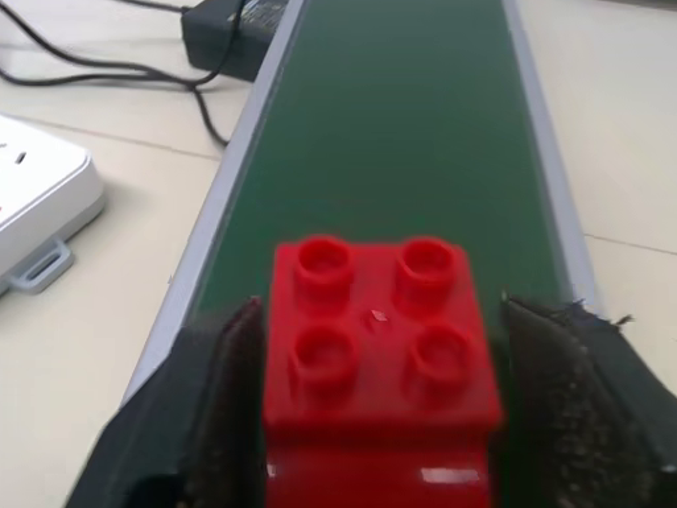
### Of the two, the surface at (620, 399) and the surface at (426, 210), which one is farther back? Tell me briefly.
Farther: the surface at (426, 210)

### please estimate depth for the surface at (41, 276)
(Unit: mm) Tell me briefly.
The camera is 196 mm from the surface at (41, 276).

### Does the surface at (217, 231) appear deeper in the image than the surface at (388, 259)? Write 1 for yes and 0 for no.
1

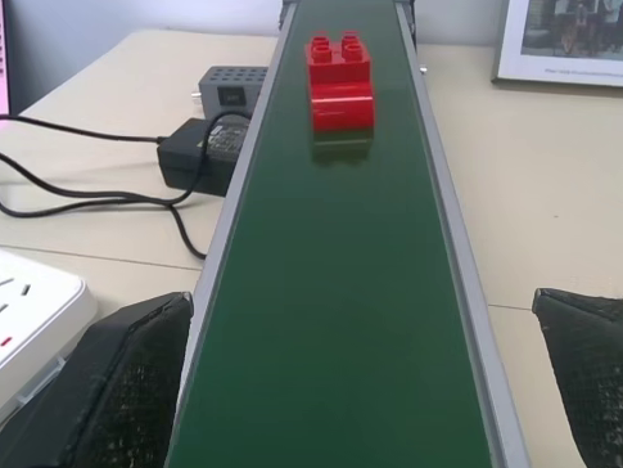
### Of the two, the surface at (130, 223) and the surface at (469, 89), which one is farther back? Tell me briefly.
Farther: the surface at (469, 89)

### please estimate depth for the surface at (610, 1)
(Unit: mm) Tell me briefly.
The camera is 452 mm from the surface at (610, 1).

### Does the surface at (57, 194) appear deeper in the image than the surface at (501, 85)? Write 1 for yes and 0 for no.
0

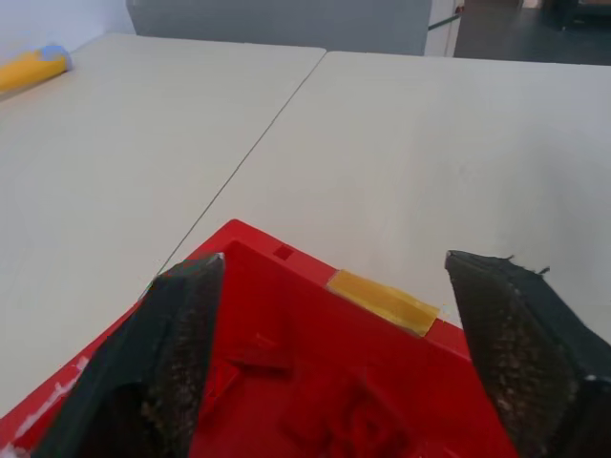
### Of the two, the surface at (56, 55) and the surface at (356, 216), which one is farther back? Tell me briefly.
Farther: the surface at (56, 55)

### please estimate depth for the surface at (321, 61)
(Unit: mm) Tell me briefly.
The camera is 515 mm from the surface at (321, 61).

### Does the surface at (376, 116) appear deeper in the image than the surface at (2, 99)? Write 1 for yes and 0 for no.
0

